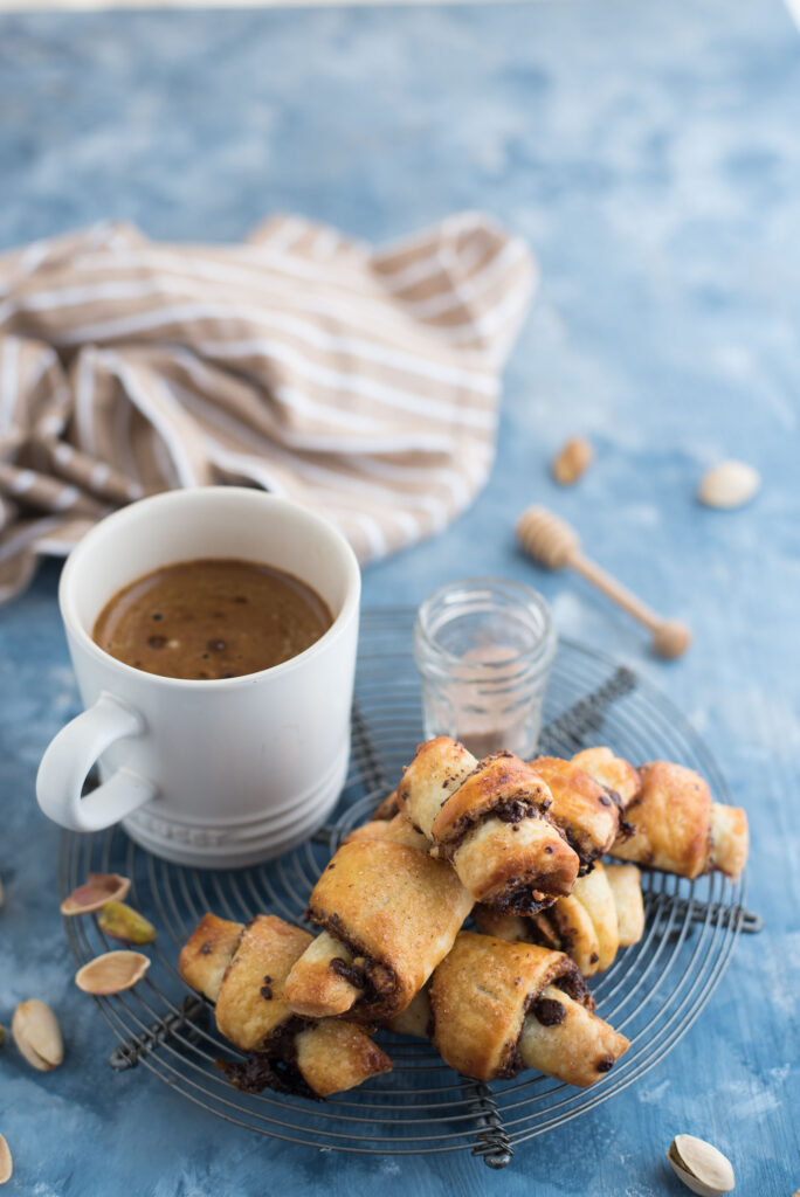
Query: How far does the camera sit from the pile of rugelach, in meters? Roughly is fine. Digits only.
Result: 0.45
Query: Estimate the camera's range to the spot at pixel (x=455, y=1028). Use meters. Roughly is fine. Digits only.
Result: 0.44
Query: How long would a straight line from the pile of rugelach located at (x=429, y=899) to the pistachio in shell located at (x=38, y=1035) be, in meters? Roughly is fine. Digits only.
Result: 0.12
